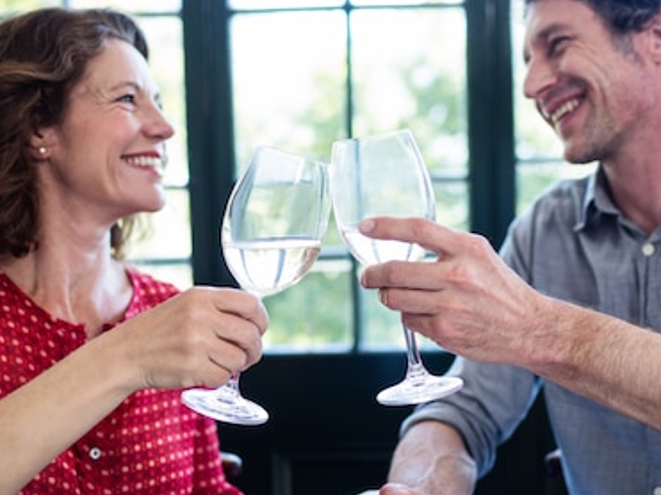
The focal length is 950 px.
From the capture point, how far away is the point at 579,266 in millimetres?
1724

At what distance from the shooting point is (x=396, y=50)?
2642 mm

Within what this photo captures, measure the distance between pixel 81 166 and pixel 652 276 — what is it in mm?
993

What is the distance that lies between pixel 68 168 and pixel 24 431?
2.18 feet

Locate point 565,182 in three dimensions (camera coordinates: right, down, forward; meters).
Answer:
(0.47, -0.13, 1.86)

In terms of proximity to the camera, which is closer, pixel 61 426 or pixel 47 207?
pixel 61 426

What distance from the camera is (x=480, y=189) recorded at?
2.61 m

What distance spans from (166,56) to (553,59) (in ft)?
4.16

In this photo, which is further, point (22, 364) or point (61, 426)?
point (22, 364)

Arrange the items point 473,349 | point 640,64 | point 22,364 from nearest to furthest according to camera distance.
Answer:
1. point 473,349
2. point 22,364
3. point 640,64

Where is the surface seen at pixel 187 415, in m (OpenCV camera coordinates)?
(-0.24, 0.29, 1.64)

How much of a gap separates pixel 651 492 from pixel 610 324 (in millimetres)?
579

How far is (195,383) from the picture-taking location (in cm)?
107

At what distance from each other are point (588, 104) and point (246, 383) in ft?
4.23

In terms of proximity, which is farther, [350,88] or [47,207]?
[350,88]

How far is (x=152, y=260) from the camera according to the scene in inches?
108

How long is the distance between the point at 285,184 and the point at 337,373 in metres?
1.68

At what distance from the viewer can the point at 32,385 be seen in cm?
112

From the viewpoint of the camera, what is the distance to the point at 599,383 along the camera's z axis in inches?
44.0

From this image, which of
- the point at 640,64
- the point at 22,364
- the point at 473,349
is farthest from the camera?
the point at 640,64

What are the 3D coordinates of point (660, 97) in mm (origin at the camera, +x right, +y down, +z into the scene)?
(617, -282, 1744)

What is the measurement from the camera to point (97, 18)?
173 centimetres

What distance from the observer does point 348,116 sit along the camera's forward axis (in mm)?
2666
